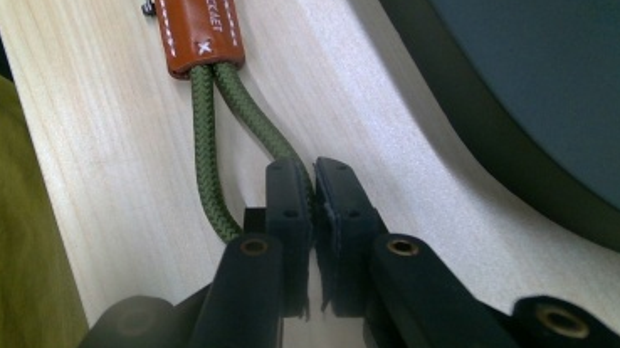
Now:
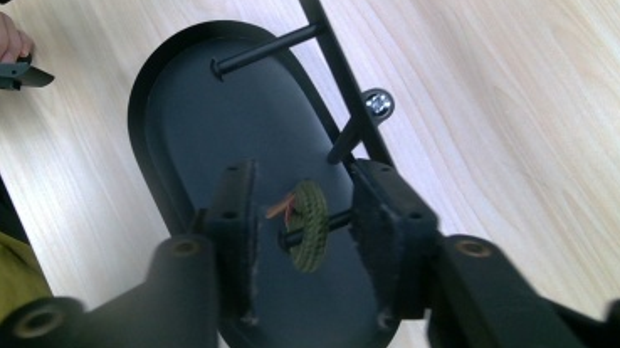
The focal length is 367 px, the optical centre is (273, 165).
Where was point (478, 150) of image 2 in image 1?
out of view
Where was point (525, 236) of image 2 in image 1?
out of view
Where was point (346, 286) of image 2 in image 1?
out of view
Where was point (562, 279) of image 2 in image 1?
out of view
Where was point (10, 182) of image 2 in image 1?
out of view
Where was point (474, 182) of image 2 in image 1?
out of view
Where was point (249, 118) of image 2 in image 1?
out of view
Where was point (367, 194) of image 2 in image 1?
on the gripper
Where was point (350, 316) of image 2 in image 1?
out of view
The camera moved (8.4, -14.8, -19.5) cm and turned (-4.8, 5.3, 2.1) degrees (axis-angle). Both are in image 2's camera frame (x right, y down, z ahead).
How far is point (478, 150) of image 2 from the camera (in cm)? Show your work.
Same point in image 1: out of view, so can't triangulate
Depth by eye ≈ 30.1 cm
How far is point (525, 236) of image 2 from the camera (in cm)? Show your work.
Same point in image 1: out of view, so can't triangulate
Depth by eye ≈ 29.4 cm
